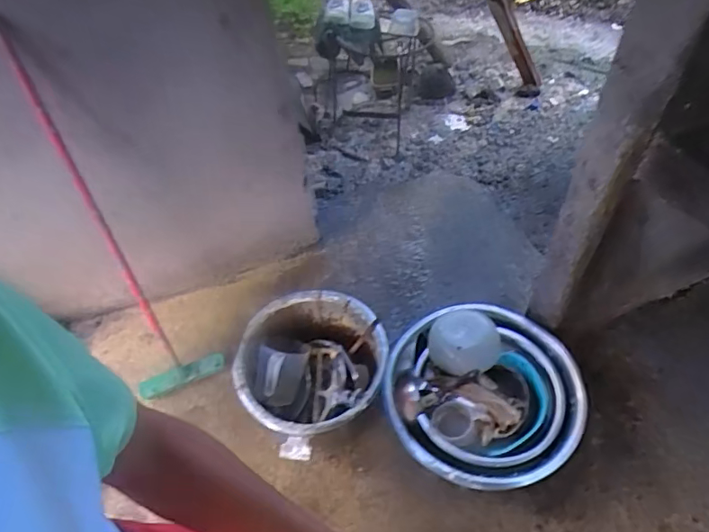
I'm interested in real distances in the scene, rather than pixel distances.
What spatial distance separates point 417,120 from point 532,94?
0.556 m

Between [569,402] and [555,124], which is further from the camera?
[555,124]

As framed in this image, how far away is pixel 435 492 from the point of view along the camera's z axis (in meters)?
1.228

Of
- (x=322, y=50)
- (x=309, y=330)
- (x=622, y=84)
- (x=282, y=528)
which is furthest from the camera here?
(x=322, y=50)

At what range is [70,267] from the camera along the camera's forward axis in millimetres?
1317

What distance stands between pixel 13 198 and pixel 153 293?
0.495m

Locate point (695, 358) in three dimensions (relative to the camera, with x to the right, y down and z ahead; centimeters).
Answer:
(85.8, 23.1, 128.7)

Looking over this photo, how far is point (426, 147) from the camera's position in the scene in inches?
83.91

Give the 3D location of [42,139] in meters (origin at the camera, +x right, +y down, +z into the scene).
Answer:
(-0.717, -0.293, 1.127)

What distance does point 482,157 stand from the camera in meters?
2.045

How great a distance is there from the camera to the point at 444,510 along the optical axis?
47.26 inches

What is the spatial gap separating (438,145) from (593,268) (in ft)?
3.539

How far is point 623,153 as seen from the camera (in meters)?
0.871

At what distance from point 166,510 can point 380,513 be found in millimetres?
897

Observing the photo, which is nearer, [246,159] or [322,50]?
[246,159]

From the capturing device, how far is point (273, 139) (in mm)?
1463

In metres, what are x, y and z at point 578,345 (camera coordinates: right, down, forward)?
(0.623, 0.218, 1.419)

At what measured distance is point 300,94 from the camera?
7.963ft

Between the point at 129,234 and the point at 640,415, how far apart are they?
1.459 metres

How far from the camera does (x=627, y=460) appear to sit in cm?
122.9

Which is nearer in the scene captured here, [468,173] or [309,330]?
[309,330]

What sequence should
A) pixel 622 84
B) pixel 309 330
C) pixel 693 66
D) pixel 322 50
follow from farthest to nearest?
pixel 322 50, pixel 309 330, pixel 622 84, pixel 693 66

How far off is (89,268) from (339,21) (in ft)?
4.597
